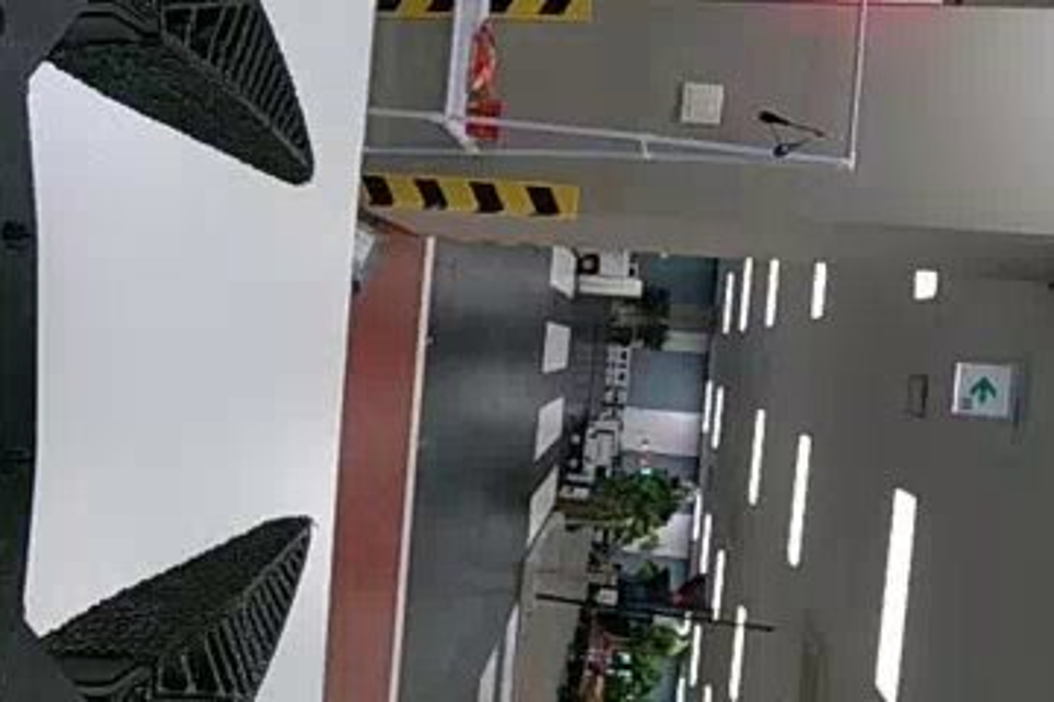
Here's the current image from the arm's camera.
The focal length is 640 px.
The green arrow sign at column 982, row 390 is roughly 0.26 m across.
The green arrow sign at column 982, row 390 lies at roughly 2.75 m from the camera.
